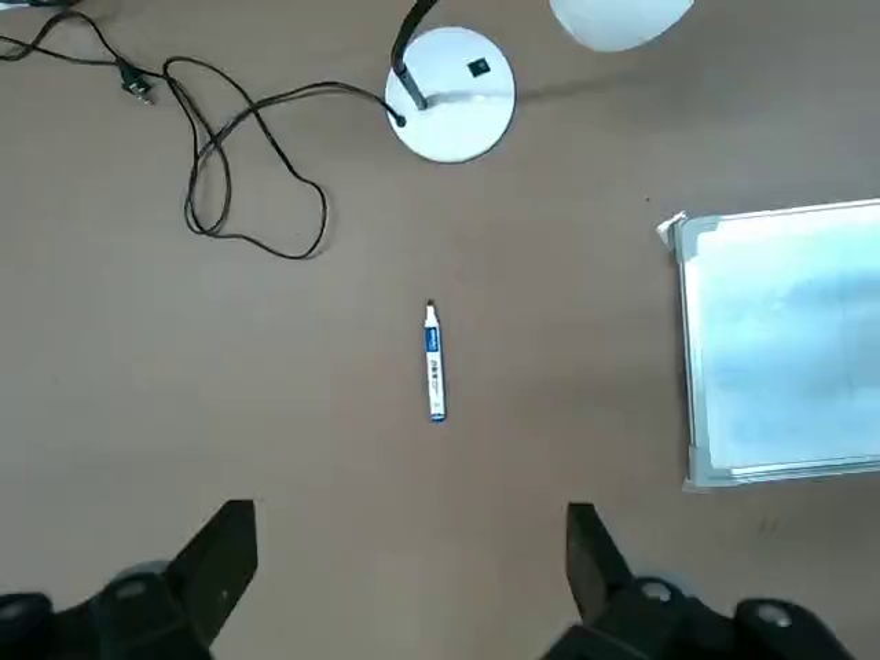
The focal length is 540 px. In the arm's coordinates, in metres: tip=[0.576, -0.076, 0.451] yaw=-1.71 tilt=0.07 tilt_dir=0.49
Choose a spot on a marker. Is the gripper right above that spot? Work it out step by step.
Marker: pixel (435, 360)
Where the gripper would land: (457, 353)
Gap right in the picture ≈ -0.025 m
Gap up in the picture ≈ -0.008 m
Picture right, in the arm's axes = (cos(yaw), sin(yaw)) = (cos(-1.71), sin(-1.71)) = (-0.139, -0.990)
Picture up, in the arm's axes = (-sin(yaw), cos(yaw)) = (0.990, -0.139)
Move = gap right * picture right + gap up * picture up = -0.025 * (-0.139, -0.990) + (-0.008) * (0.990, -0.139) = (-0.004, 0.026) m
Goal = tip + move = (0.576, -0.076) + (-0.004, 0.026) = (0.572, -0.050) m
Distance to move = sqrt((-0.004)^2 + 0.026^2) = 0.026 m
Lined up (within 0.02 m)? 0.026 >= 0.02, so no
